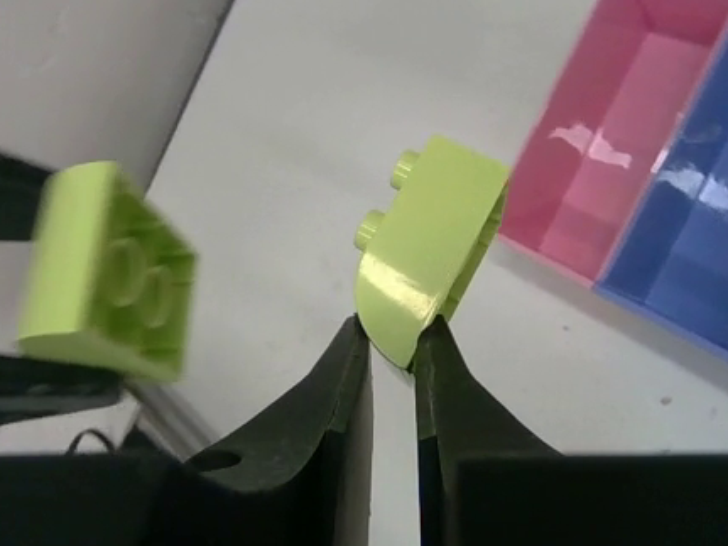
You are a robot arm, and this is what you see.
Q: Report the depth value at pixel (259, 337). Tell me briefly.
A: 55.5 centimeters, roughly.
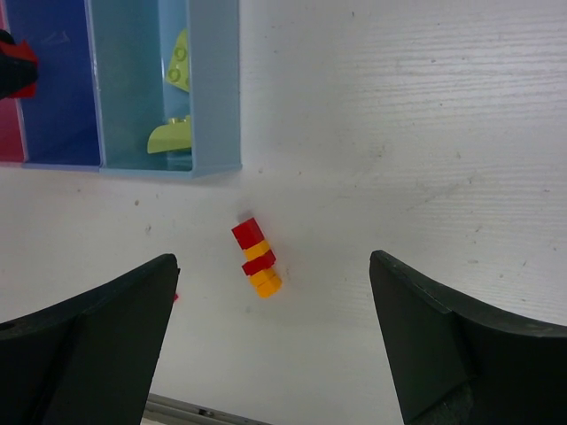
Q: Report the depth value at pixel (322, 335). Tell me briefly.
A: 29.4 centimeters, roughly.
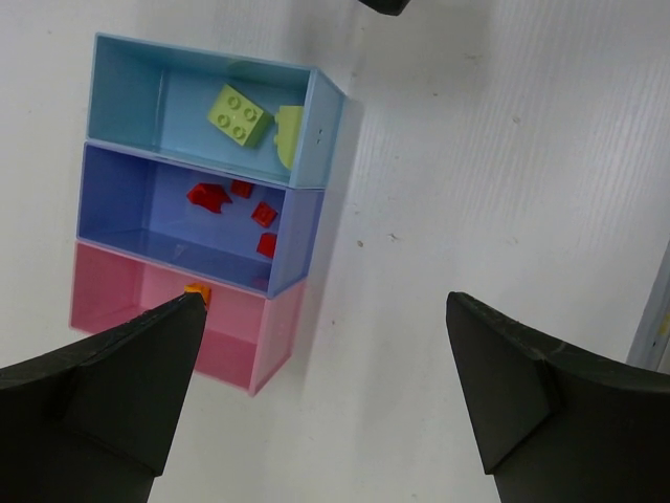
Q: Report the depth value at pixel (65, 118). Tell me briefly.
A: 38.3 centimeters, roughly.
